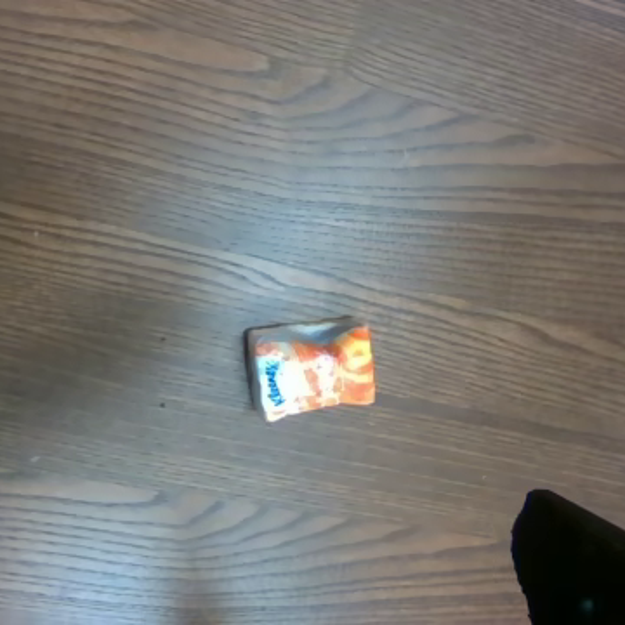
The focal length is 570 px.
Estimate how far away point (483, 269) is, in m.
0.383
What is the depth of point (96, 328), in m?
0.350
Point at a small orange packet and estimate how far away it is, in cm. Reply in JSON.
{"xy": [315, 367], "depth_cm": 34.1}
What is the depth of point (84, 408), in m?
0.355
